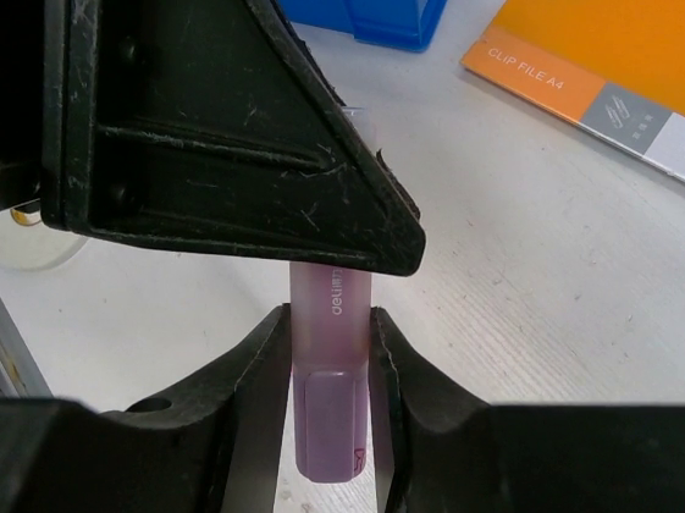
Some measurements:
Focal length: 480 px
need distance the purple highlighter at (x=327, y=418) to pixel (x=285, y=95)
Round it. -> Approximately 9 centimeters.
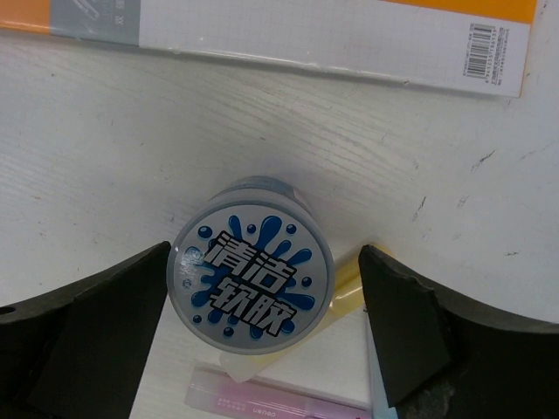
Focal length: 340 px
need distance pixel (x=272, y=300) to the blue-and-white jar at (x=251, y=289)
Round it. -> Approximately 1 centimeter.
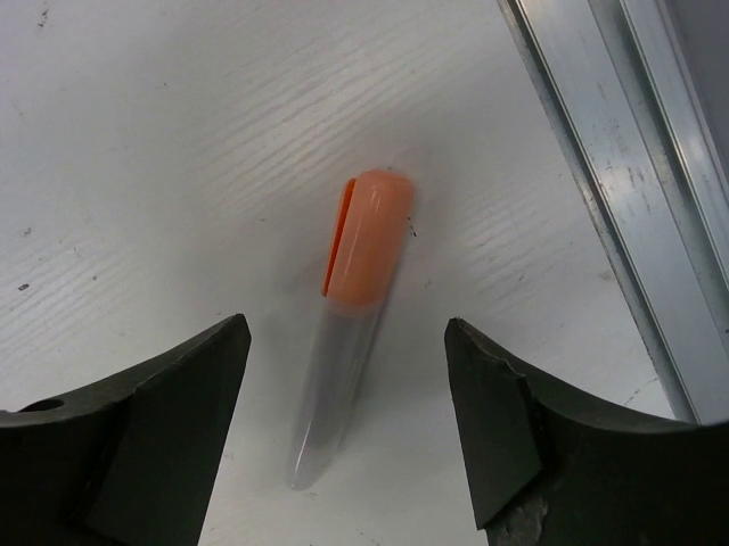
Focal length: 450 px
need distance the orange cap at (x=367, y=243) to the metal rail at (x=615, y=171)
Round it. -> Approximately 9 centimeters.
